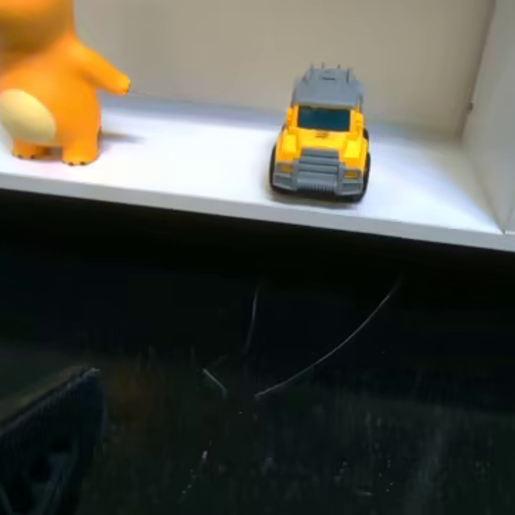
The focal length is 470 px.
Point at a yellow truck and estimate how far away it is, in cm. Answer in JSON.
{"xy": [321, 132], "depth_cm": 28.2}
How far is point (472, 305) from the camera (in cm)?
37.0
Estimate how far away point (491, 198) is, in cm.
32.0
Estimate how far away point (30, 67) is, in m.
0.296
